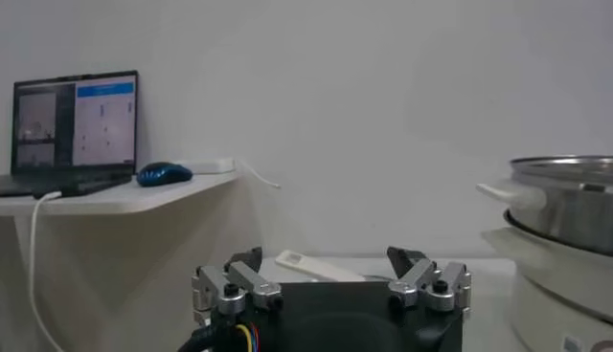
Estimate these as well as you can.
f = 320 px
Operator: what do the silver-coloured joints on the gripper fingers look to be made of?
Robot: They look to be made of metal.
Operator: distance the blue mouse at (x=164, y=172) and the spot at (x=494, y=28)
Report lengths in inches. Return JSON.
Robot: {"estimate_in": 26}
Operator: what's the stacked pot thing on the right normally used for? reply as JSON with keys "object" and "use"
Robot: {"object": "stacked pot", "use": "cooking food"}
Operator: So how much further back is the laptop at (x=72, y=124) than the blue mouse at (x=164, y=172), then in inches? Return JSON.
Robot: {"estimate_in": 8}
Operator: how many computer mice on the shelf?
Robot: just one
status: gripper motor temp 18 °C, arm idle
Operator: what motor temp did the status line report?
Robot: The gripper motor temp was reported as 18 °C.
